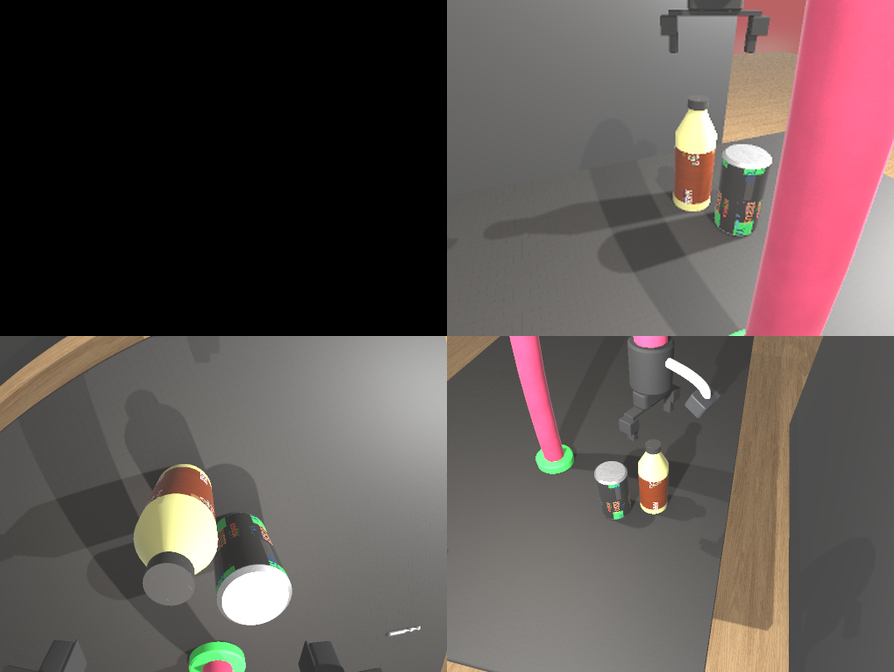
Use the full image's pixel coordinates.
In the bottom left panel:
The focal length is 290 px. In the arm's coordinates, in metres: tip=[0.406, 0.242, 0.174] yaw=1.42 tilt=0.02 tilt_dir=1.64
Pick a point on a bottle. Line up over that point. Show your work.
Bottle: at (176, 534)
Going straight down, the gripper lands at: (192, 552)
Gap right in the image ≈ -0.010 m
Gap up in the image ≈ 0.011 m
Image right, in the arm's axes = (cos(yaw), sin(yaw)) = (cos(1.42), sin(1.42)) = (0.150, 0.989)
Image up, in the arm's axes = (-sin(yaw), cos(yaw)) = (-0.989, 0.150)
Move = gap right · image right + gap up · image up = -0.010 · (0.150, 0.989) + 0.011 · (-0.989, 0.150) = (-0.012, -0.008) m
Target = tip + move = (0.406, 0.242) + (-0.012, -0.008) = (0.394, 0.234) m
Distance to move = √((-0.012)² + (-0.008)²) = 0.014 m
Lined up already (within 0.02 m)? 0.014 < 0.02, so yes
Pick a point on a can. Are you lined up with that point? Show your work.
Can: at (249, 571)
Going straight down, the gripper lands at: (192, 552)
Gap right in the image ≈ 0.043 m
Gap up in the image ≈ -0.037 m
Image right, in the arm's axes = (cos(yaw), sin(yaw)) = (cos(1.42), sin(1.42)) = (0.150, 0.989)
Image up, in the arm's axes = (-sin(yaw), cos(yaw)) = (-0.989, 0.150)
Move = gap right · image right + gap up · image up = 0.043 · (0.150, 0.989) + (-0.037) · (-0.989, 0.150) = (0.043, 0.037) m
Target = tip + move = (0.406, 0.242) + (0.043, 0.037) = (0.449, 0.279) m
Distance to move = √(0.043² + 0.037²) = 0.057 m
Lined up (within 0.02 m)? 0.057 ≥ 0.02, so no
